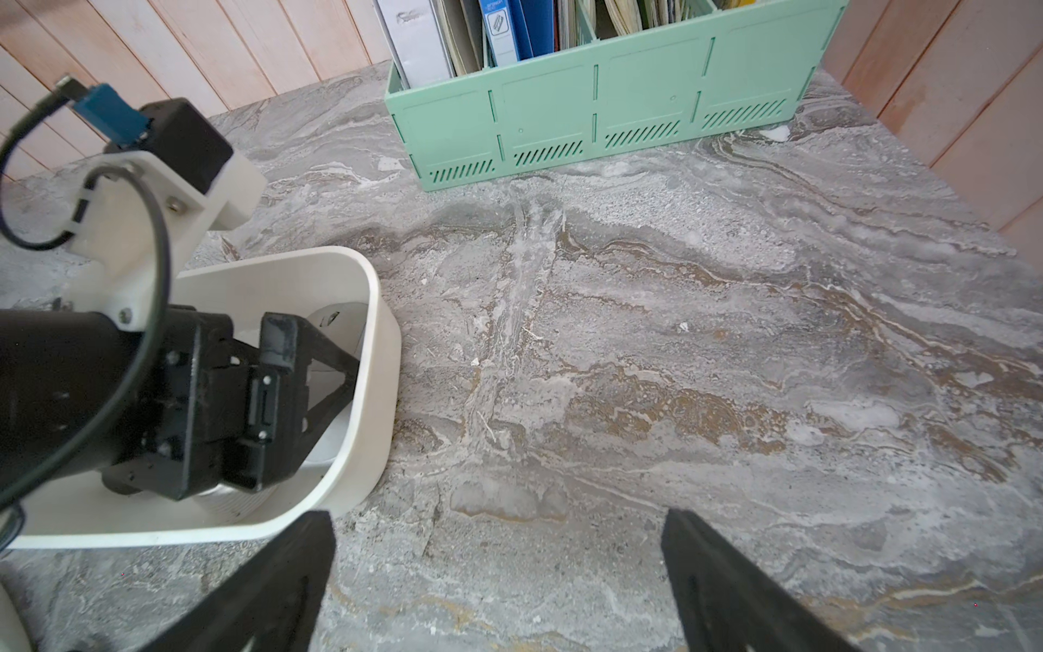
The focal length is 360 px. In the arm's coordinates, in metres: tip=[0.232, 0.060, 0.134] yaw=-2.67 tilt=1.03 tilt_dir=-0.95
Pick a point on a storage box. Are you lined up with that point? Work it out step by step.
Storage box: pixel (715, 73)
Going straight down, the gripper lands at: (554, 546)
Error right in the image: about 0.146 m
Error up in the image: about 0.289 m
Image right, in the arm's axes = (cos(yaw), sin(yaw)) = (cos(-2.67), sin(-2.67)) = (-0.891, -0.454)
Image up, in the arm's axes = (-sin(yaw), cos(yaw)) = (0.454, -0.891)
Move = error right * image right + error up * image up = 0.146 * (-0.891, -0.454) + 0.289 * (0.454, -0.891) = (0.001, -0.324) m
Goal = tip + move = (0.232, 0.060) + (0.001, -0.324) = (0.233, -0.264) m
Distance to move = sqrt(0.001^2 + (-0.324)^2) = 0.324 m
Lined up (within 0.02 m)? 0.324 >= 0.02, so no
